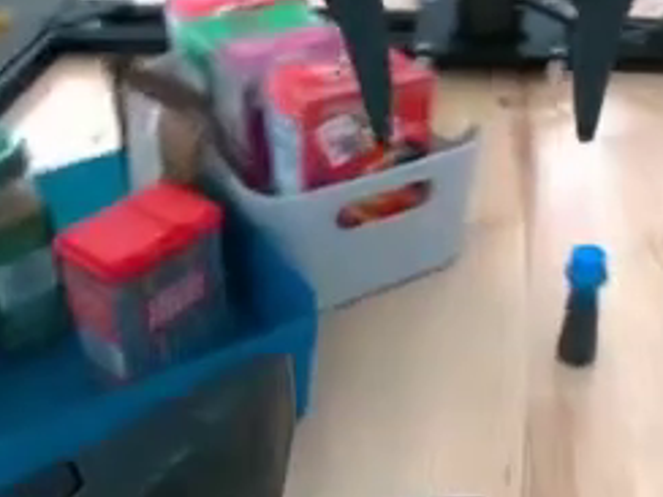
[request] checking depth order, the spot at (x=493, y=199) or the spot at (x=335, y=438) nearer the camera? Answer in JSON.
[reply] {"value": "spot at (x=335, y=438)"}
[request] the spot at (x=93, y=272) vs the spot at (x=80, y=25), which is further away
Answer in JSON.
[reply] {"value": "spot at (x=80, y=25)"}
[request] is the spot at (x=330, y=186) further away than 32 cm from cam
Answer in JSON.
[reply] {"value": true}
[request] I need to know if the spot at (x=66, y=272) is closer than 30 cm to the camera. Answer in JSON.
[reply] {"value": false}
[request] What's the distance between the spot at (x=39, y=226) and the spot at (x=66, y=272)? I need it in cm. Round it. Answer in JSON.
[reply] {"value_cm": 4}
